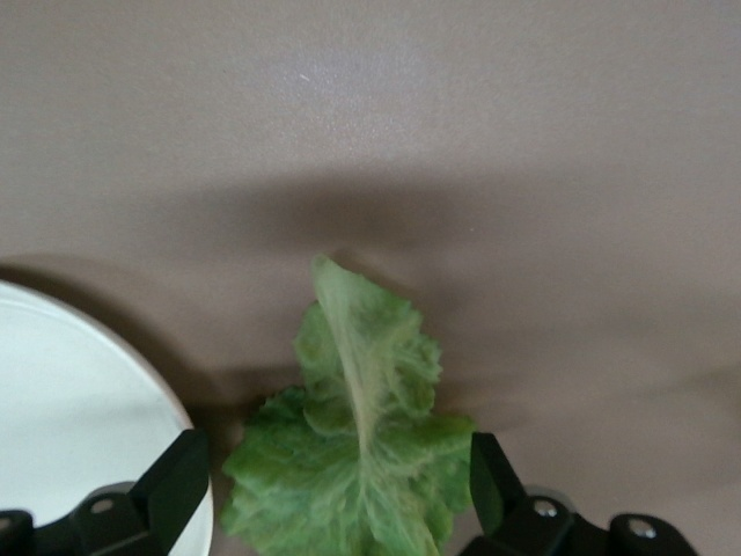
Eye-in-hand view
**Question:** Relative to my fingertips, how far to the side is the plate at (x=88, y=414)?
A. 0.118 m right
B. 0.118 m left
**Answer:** B

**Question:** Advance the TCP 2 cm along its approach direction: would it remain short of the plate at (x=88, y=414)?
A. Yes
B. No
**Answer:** A

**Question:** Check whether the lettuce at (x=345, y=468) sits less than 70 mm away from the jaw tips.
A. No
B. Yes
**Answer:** B

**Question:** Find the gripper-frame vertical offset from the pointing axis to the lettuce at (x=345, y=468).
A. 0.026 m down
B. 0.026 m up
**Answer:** A

